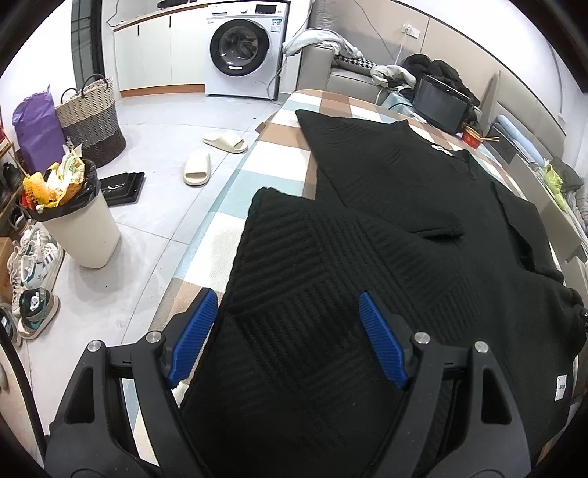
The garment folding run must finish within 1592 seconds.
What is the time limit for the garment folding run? The garment folding run has a limit of 1592 seconds.
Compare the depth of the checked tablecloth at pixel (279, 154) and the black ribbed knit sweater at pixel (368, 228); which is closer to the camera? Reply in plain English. The black ribbed knit sweater is closest.
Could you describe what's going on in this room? Black garments are spread over a table with a checked cloth, and two dark gripper fingers with blue pads reach in from the bottom of the view. Behind the table is a pale tiled floor with slippers, a woven basket and a bin, and a washing machine stands beside white cabinets at the back. More fabric and household items are piled on the seating to the right.
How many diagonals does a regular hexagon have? A regular hexagon has nine diagonals.
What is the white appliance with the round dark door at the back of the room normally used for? Washing clothes
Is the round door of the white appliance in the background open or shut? Shut
